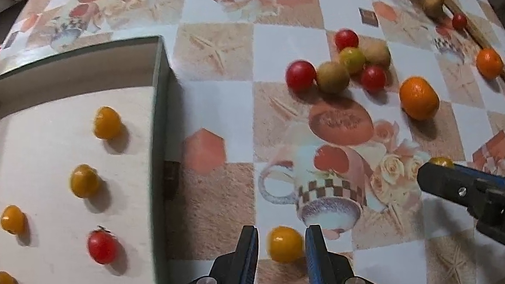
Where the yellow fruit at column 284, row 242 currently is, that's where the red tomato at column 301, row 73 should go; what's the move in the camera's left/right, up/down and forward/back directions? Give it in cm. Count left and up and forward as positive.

[1.3, -11.0, -3.9]

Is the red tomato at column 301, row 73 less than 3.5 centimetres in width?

yes

